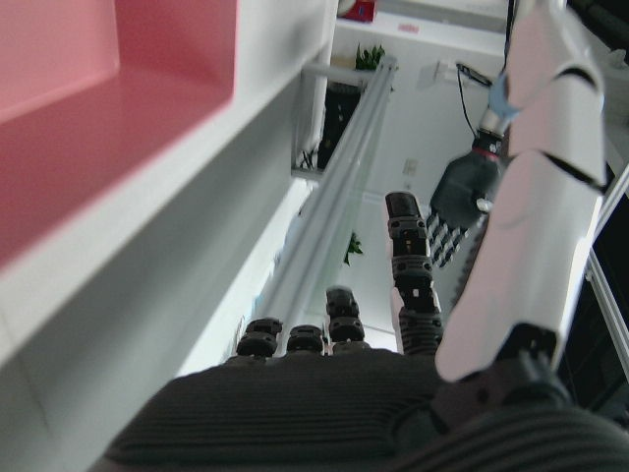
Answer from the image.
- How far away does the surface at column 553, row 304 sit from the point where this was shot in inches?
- Around 3.0 inches.
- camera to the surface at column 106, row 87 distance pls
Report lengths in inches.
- That's 14.0 inches.
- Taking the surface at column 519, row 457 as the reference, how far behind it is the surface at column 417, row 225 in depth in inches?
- 6.1 inches, approximately.
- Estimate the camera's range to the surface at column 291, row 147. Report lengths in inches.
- Roughly 42.6 inches.
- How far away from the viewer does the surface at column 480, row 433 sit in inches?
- Depth: 2.6 inches.
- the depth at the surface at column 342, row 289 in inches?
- The surface at column 342, row 289 sits about 10.4 inches away.
